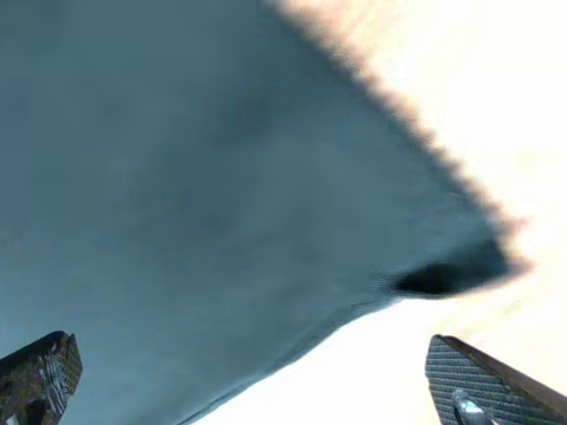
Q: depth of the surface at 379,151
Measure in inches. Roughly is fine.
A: ~5in.
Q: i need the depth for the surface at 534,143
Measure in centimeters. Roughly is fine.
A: ~12cm.
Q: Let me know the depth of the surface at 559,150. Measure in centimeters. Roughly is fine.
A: ~12cm.
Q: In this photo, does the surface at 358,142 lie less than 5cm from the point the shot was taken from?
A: No.
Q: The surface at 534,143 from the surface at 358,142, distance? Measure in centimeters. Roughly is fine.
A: ~5cm.
